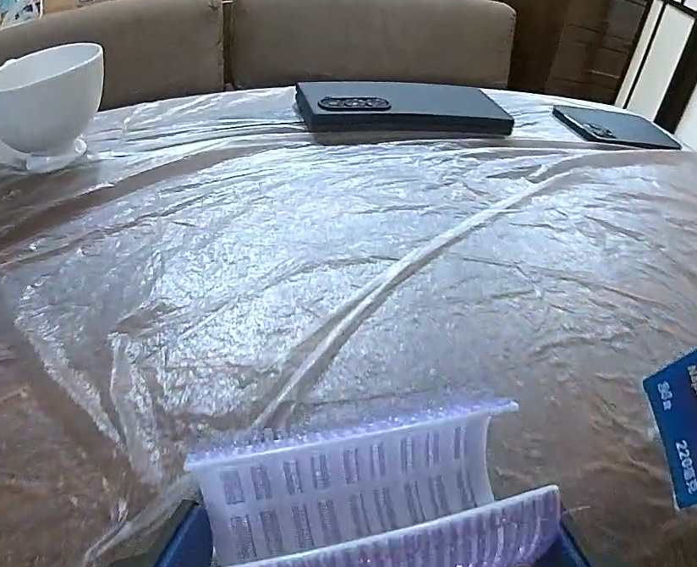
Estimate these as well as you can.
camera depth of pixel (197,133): 33.8 cm.
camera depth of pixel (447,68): 159.8 cm.
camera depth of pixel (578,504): 15.9 cm.
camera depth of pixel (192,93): 141.7 cm.
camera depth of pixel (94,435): 16.2 cm.
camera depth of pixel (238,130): 34.2 cm.
